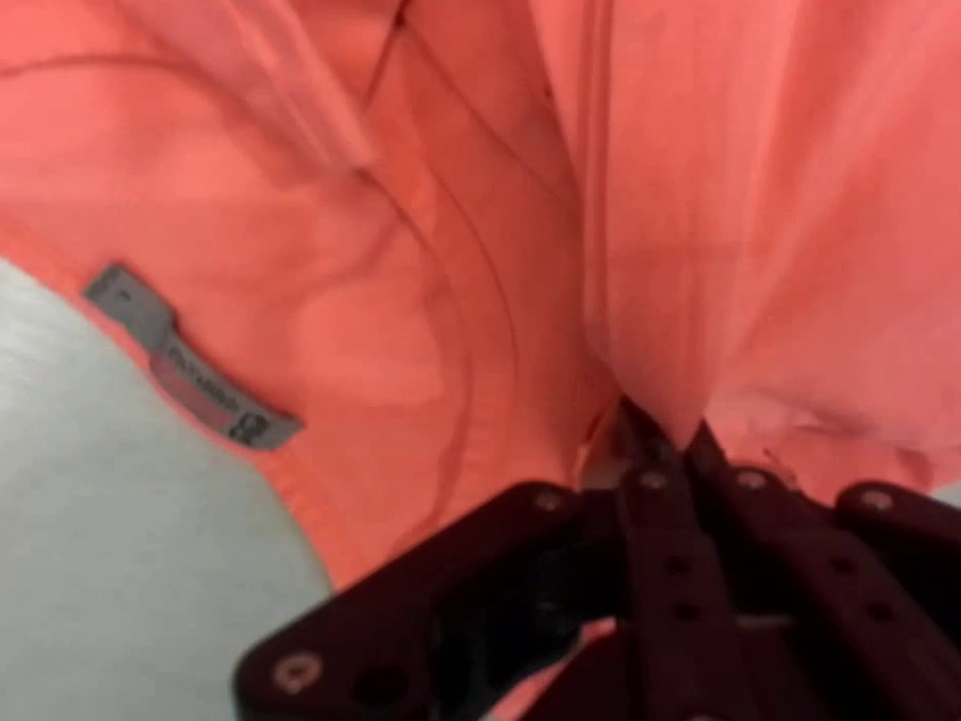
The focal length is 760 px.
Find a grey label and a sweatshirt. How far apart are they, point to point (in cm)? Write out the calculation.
Grey label: at (205, 390), depth ≈ 20.0 cm
Sweatshirt: at (666, 287), depth ≈ 15.3 cm
Offset in the image plane ≈ 11.4 cm
Depth offset = 20.0 - 15.3 = 4.7 cm
Total distance = sqrt(offset in the image plane^2 + depth offset^2) = sqrt(11.4^2 + 4.7^2) = 12.3 cm
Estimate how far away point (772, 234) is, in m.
0.162
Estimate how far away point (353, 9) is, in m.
0.169
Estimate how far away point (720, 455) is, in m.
0.138
